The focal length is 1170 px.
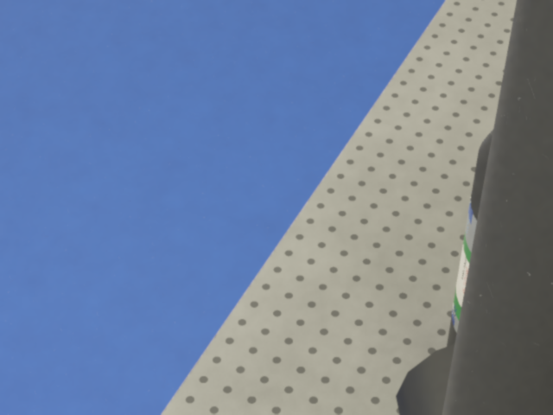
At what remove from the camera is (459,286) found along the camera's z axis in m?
0.767

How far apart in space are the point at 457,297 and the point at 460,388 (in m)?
0.246

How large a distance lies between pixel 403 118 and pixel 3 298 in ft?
4.050

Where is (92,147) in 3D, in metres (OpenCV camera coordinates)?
(-0.367, -0.119, 2.332)

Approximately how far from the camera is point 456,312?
0.781 metres

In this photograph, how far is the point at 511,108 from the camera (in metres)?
0.414

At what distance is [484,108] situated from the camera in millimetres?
1010

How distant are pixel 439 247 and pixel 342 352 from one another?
126 millimetres

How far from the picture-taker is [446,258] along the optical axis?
889 millimetres

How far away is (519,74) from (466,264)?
13.90 inches

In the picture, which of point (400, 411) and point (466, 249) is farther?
point (466, 249)

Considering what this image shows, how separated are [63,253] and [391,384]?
55.33 inches

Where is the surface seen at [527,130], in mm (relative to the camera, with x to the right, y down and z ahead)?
(88, -27, 410)

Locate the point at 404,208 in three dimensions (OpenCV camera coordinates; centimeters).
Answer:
(10.1, 0.1, 92.6)

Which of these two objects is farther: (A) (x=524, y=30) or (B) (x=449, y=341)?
(B) (x=449, y=341)

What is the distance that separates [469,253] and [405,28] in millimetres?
1922

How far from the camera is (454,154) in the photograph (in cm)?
97.0

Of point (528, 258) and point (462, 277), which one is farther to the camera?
point (462, 277)

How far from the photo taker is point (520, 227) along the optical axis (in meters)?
0.438

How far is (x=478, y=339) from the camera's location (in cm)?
49.9

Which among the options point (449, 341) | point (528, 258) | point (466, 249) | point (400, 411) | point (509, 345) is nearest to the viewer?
point (528, 258)

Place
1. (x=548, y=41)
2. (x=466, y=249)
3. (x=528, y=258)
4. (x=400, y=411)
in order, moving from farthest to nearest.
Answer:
(x=466, y=249) > (x=400, y=411) > (x=528, y=258) > (x=548, y=41)

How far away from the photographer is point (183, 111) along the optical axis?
2.406m
